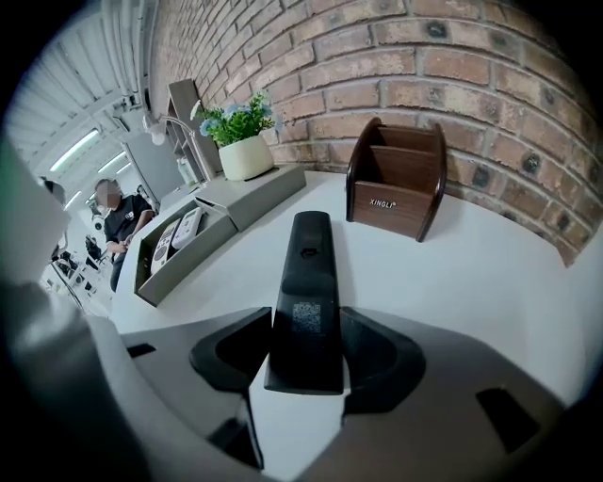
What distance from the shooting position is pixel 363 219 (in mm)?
178

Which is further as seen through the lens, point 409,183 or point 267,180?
point 267,180

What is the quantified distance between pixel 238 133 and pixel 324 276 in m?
0.287

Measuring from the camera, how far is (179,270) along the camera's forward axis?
162 millimetres

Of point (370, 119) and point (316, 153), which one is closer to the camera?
point (370, 119)

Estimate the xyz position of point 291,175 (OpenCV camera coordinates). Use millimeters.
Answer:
(-27, -126, 269)

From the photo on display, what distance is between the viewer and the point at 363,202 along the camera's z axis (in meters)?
0.161

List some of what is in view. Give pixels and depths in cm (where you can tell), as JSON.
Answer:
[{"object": "tabletop", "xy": [490, 274]}, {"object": "container", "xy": [177, 268], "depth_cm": 15.9}, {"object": "long black plastic remote control", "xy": [307, 274], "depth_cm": 12.3}]

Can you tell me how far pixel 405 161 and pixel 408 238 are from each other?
0.092 metres

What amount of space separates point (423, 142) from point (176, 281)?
0.383 m

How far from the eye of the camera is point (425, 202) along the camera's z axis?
4.55 inches

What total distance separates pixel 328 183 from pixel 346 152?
3.42 inches

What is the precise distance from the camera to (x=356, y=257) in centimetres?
14.7

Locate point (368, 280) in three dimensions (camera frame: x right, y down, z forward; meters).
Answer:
(0.060, 0.039, 0.125)

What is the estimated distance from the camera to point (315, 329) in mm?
98

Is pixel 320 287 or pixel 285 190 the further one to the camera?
pixel 285 190

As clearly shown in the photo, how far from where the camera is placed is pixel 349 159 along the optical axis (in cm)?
30.0

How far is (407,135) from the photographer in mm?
140
